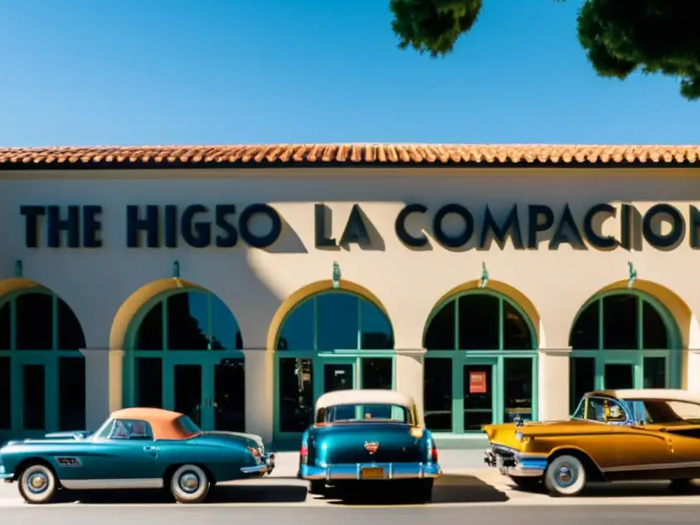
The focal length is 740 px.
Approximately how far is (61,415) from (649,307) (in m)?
12.8

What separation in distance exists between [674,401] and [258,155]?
9.28m

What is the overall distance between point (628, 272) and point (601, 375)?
2295 millimetres

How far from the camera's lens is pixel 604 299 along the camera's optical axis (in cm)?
1562

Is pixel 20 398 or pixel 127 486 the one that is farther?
pixel 20 398

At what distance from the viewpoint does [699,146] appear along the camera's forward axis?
1655 centimetres

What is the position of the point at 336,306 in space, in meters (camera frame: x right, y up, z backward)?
(-0.28, -0.94, -15.78)

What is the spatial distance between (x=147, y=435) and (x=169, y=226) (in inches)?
231

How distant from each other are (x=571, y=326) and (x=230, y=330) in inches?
278

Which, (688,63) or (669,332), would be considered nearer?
(688,63)

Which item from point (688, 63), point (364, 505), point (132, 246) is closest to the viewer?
point (688, 63)

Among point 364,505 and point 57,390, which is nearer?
point 364,505

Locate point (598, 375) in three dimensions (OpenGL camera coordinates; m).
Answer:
(5.26, -2.39, -15.54)

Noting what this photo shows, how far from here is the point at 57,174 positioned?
50.7ft

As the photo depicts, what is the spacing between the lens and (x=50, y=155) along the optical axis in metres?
16.0

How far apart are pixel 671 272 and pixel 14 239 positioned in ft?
44.2

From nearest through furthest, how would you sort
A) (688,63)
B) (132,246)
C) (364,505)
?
(688,63), (364,505), (132,246)

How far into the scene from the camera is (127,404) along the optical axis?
15894 mm

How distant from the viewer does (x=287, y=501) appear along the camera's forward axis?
33.9ft

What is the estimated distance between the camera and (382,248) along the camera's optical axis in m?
15.1

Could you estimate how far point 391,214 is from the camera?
49.7ft

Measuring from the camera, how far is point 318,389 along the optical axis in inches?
613

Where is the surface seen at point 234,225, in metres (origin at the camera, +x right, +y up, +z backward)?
(-2.37, 0.76, -15.27)
